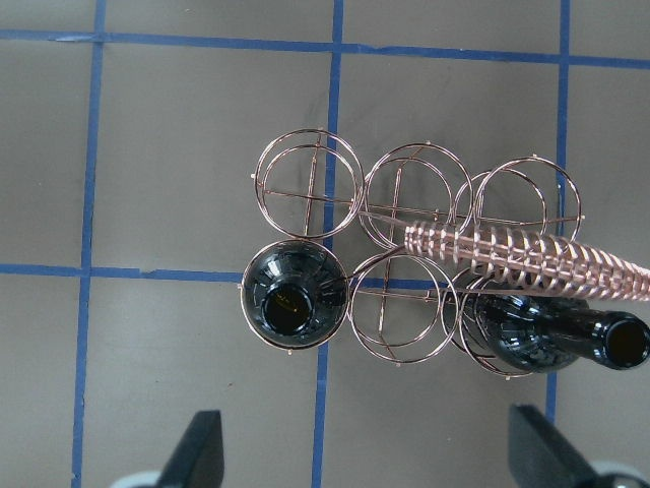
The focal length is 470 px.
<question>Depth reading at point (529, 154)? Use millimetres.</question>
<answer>Approximately 484 mm</answer>
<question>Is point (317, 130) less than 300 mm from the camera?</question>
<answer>No</answer>
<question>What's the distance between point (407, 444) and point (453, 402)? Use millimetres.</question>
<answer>Approximately 64 mm</answer>
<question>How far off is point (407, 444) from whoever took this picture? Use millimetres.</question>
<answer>Approximately 482 mm</answer>
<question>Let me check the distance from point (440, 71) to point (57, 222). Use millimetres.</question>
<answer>Approximately 419 mm</answer>
